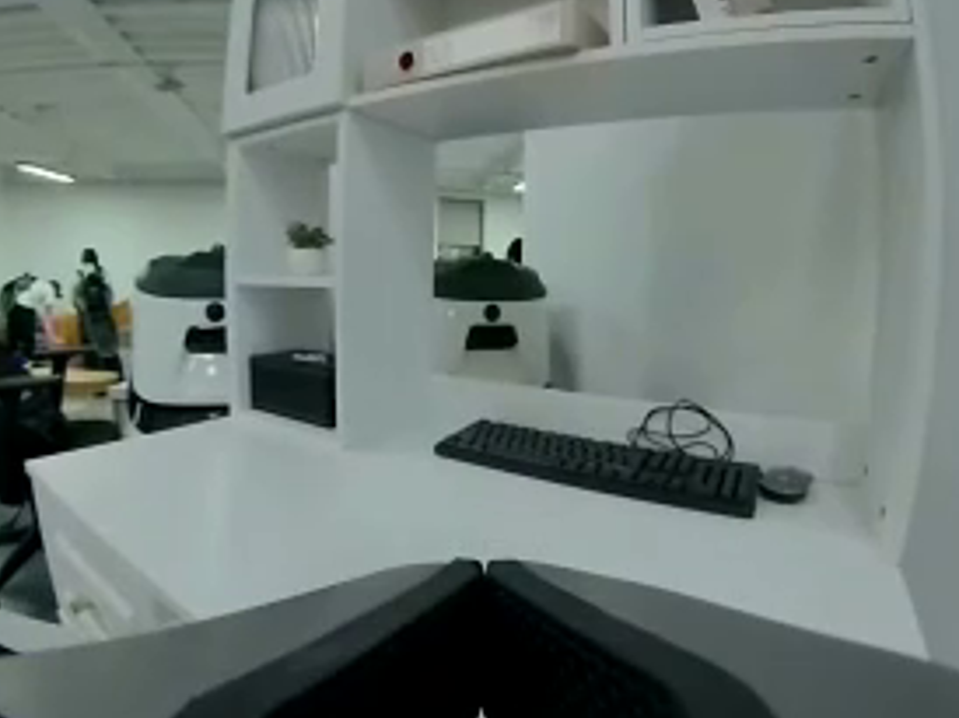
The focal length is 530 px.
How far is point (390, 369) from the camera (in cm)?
83.0
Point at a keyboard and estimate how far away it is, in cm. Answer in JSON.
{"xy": [656, 478], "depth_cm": 64.5}
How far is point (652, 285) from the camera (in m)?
1.31
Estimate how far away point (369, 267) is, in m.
0.78
